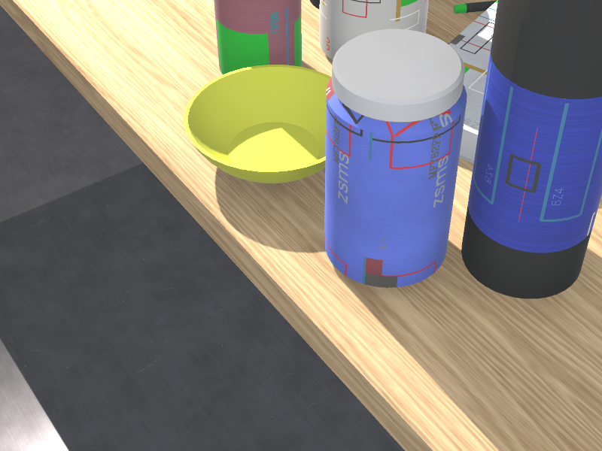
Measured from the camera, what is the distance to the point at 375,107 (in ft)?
1.65

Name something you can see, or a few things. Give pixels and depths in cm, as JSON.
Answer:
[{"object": "jar", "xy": [392, 155], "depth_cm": 51.9}]

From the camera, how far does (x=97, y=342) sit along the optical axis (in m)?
1.49

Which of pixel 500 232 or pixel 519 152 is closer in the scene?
pixel 519 152

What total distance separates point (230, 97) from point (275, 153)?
0.06 meters

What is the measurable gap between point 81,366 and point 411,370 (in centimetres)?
99.5

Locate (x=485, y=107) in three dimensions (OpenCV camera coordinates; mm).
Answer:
(102, -65, 532)

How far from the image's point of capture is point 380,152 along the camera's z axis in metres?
0.52

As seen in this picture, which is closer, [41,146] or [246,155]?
[246,155]

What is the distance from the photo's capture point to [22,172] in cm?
178.7

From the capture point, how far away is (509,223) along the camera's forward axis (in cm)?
55.4

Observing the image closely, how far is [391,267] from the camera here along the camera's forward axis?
57.7 centimetres

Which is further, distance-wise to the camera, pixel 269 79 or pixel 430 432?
pixel 269 79

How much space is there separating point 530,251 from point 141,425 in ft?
3.06

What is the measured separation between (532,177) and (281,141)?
0.23 m

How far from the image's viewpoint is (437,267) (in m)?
0.60

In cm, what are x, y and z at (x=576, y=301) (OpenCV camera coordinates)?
(16.8, 4.6, 58.9)

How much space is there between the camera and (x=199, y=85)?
2.484 feet
